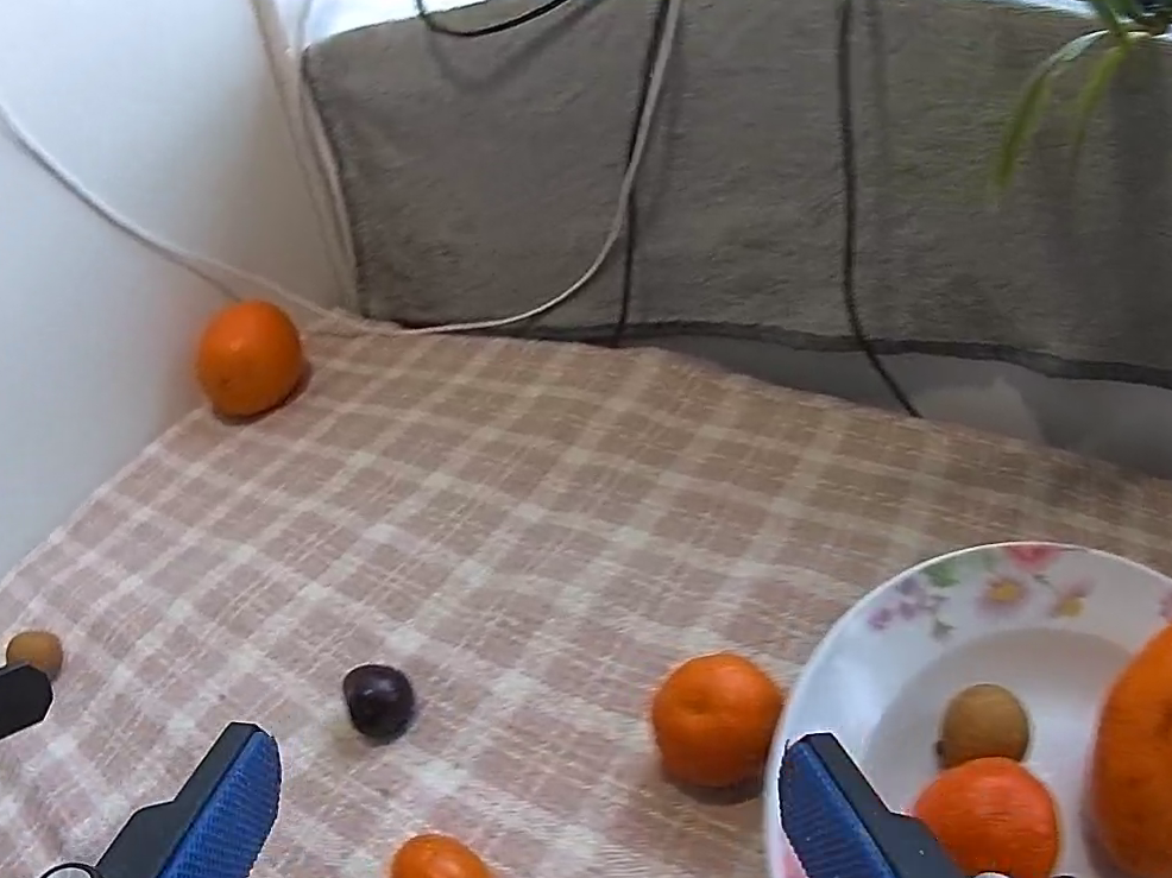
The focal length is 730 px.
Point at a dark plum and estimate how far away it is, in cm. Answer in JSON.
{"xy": [380, 701], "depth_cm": 22.5}
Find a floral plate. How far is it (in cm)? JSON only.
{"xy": [912, 611], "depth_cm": 19.1}
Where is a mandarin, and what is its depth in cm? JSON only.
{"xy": [712, 720], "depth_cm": 18.1}
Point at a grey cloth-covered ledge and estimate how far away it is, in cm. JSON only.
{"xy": [876, 147], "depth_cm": 25.3}
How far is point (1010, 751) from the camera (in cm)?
15.4
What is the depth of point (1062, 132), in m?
0.198
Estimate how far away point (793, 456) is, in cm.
29.6
